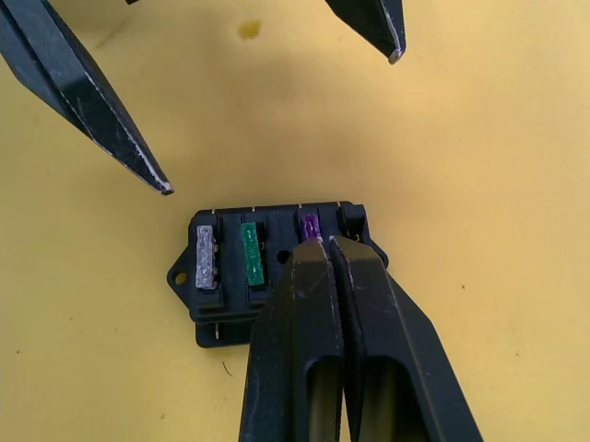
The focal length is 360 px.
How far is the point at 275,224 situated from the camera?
140 mm

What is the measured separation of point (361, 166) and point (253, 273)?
0.069m

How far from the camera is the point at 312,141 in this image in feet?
0.533

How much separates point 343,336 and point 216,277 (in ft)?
0.238

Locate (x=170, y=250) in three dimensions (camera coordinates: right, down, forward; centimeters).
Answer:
(-4.9, 1.2, 14.3)

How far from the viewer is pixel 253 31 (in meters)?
0.178

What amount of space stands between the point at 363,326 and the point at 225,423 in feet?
0.296

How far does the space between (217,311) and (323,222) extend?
2.03 inches

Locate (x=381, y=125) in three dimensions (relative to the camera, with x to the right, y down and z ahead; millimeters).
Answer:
(40, -44, 168)

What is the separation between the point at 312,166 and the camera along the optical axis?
0.159 m

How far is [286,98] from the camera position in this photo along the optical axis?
16.8cm

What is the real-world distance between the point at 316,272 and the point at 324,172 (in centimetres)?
9.1

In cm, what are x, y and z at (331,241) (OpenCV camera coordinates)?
(1.0, 0.6, 9.4)

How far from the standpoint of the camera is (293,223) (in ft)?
0.460

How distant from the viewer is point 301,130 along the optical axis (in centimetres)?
16.4

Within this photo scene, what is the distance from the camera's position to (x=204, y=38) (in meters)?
0.174

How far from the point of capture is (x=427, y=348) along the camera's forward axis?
62 millimetres

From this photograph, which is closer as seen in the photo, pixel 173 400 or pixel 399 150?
pixel 173 400

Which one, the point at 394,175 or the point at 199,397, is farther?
the point at 394,175

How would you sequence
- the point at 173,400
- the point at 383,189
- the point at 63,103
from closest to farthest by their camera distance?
the point at 63,103 < the point at 173,400 < the point at 383,189

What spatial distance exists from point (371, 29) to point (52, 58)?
9.0 cm

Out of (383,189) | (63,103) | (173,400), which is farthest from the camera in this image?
(383,189)

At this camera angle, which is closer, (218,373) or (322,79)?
(218,373)
